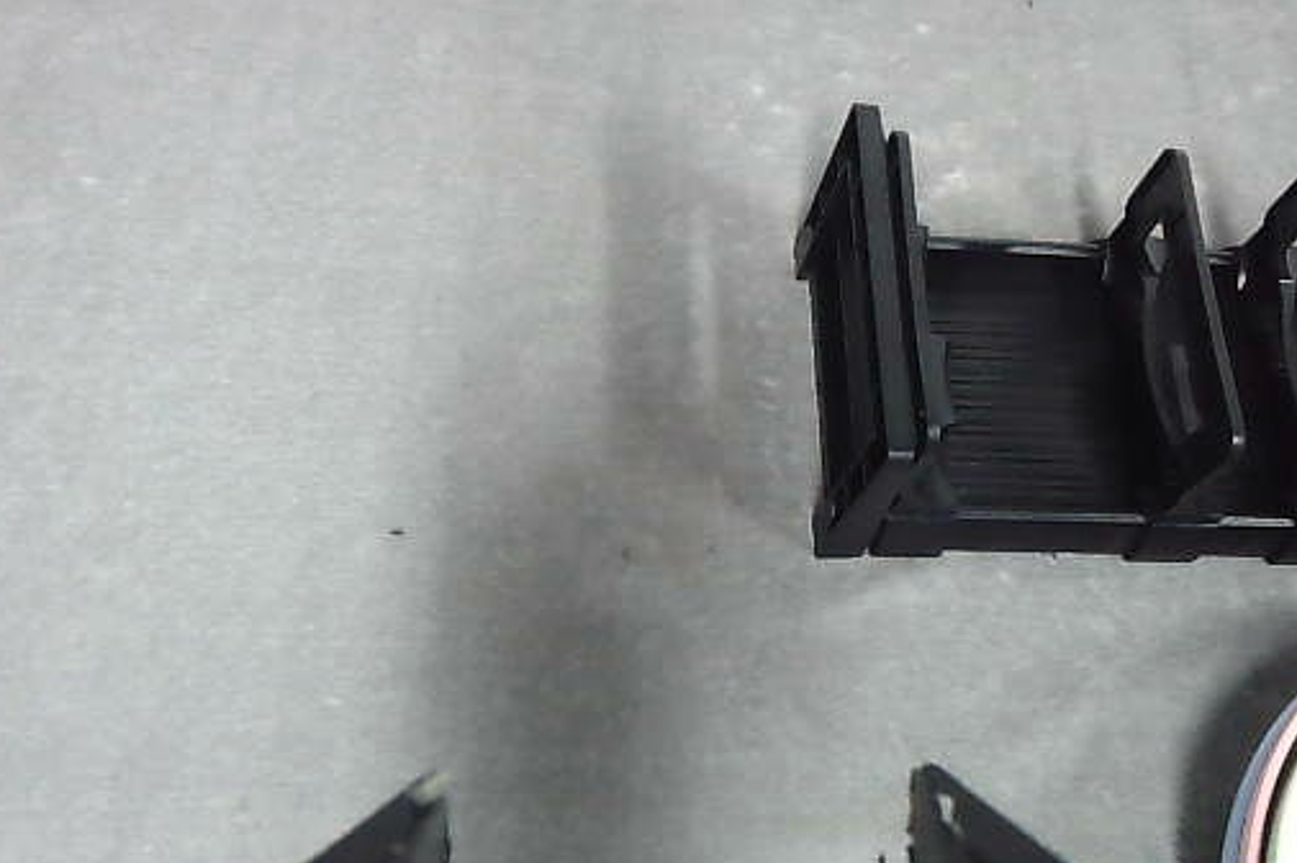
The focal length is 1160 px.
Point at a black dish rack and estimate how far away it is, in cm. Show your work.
Location: (1072, 399)
Edge pixels: (1137, 559), (1141, 179)
Apparent size = sqrt((1141 - 1137)**2 + (559 - 179)**2) = 380 px
Actual size ~ 12.7 cm
Distance = focal length * actual size / apparent size = 1160 * 12.7 / 380 = 38.8 cm
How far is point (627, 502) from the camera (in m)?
0.388
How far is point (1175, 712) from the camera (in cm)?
38.7
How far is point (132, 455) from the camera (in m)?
0.372
